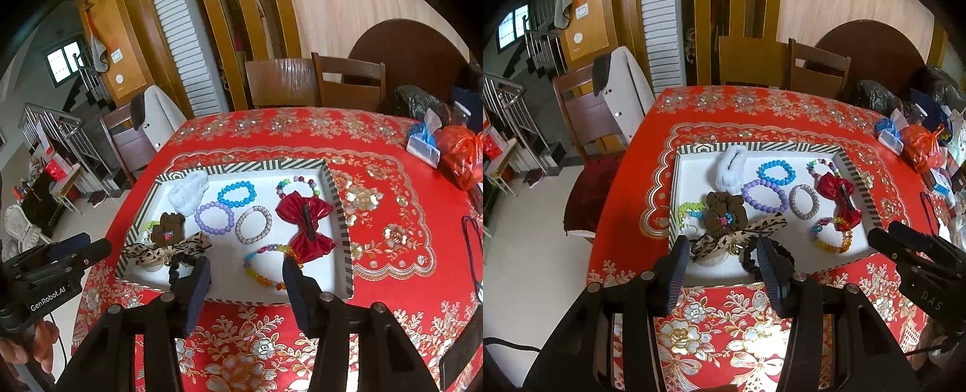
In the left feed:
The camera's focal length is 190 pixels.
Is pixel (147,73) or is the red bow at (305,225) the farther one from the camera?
Pixel (147,73).
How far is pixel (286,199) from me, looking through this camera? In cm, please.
27.3 centimeters.
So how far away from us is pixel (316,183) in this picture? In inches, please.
11.8 inches.
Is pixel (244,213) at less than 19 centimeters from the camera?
No.
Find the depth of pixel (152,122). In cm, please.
75.6 centimeters.
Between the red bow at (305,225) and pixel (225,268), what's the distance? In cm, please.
12.3 centimeters.
